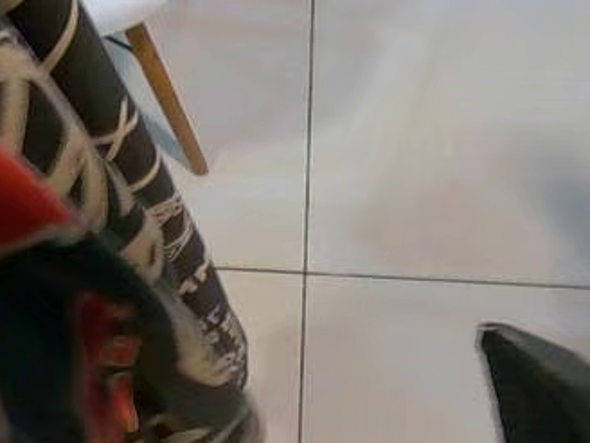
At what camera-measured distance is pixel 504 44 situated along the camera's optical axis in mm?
978

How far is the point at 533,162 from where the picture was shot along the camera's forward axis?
0.912 meters

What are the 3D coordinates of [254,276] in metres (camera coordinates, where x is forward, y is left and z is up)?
(0.859, 0.049, -0.064)

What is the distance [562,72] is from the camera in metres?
0.962

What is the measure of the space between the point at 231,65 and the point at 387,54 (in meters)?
0.206

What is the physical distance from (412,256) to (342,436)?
0.739ft

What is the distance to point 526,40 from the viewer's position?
980 mm

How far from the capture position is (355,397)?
0.809 m

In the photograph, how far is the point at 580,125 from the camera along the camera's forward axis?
3.059 feet

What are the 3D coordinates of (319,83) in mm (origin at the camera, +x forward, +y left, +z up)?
(956, -30, 180)

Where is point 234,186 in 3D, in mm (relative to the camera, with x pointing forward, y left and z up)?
(900, 76, 45)

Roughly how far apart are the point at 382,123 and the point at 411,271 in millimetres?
198

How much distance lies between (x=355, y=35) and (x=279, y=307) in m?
0.385

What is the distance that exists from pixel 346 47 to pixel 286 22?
0.290 feet

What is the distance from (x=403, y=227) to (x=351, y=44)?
26.6 centimetres

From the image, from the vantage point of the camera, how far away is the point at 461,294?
0.853m

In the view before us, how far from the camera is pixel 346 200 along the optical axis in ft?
2.942

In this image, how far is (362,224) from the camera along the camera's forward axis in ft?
2.902
